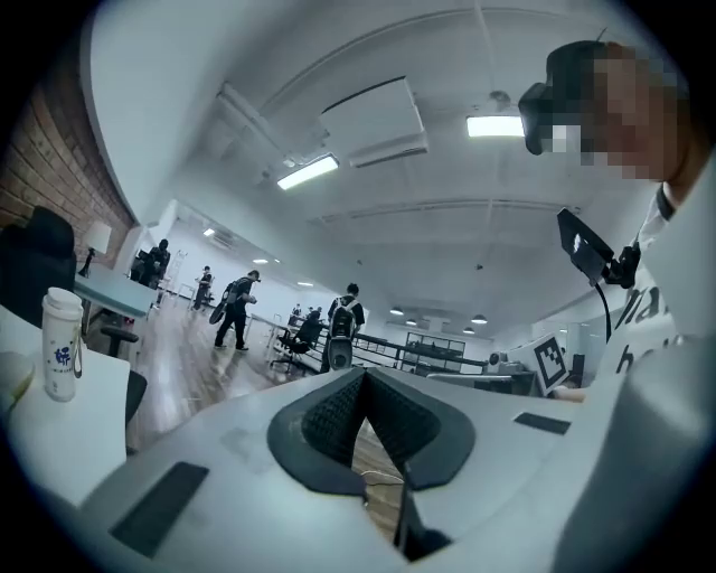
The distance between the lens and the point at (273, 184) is 2.82m.
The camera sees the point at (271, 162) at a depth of 2.12m.
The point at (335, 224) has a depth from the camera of 3.96m.
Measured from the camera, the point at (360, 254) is 5.01m away.
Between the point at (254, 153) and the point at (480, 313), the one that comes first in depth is the point at (254, 153).
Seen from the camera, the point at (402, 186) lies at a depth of 2.47m.
